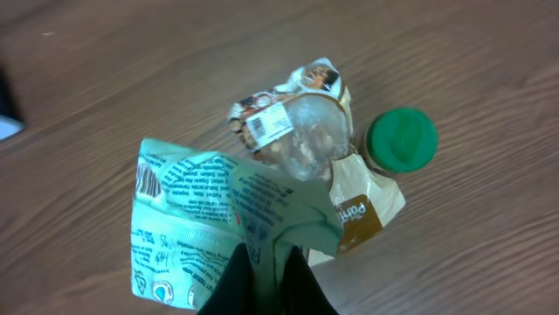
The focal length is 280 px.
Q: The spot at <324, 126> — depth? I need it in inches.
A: around 12.5 inches
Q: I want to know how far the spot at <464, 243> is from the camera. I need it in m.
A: around 0.345 metres
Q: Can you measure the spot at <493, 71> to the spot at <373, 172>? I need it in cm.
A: around 20.6 centimetres
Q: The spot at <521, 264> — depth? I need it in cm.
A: around 34.0 centimetres
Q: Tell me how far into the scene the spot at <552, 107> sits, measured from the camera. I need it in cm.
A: around 34.4 centimetres
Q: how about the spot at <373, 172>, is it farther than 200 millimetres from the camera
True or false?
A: true
